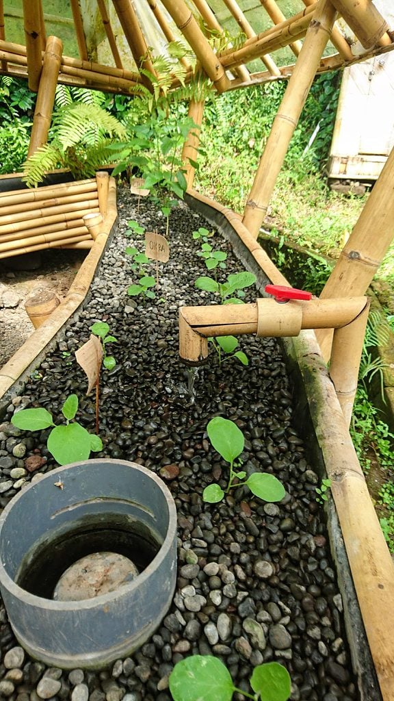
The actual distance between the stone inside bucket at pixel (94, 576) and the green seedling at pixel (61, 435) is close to 223 mm.
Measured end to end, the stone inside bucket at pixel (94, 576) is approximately 128 mm.
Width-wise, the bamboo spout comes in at 350 mm.
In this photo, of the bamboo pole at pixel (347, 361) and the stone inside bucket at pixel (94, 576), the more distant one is the bamboo pole.
